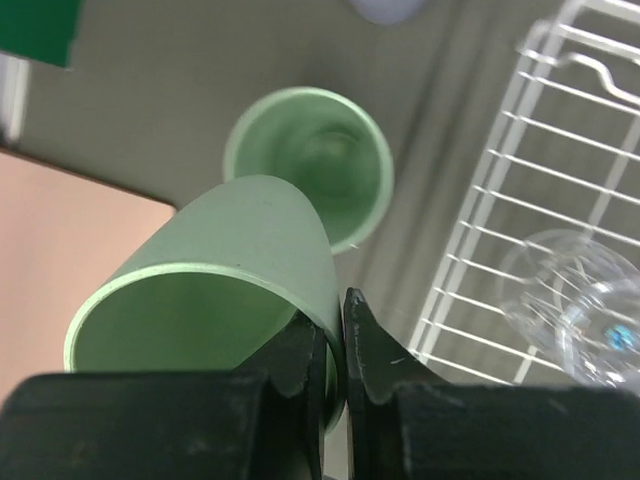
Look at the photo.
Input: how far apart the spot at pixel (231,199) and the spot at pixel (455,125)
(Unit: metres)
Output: approximately 0.244 m
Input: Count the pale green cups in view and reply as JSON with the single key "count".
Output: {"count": 2}
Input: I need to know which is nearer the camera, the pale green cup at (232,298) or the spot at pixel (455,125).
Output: the pale green cup at (232,298)
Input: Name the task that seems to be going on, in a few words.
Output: Picking up or placing a cup
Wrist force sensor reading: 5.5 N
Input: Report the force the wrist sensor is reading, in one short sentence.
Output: The wrist force sensor reads 5.5 N.
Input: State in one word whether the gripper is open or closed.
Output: Closed
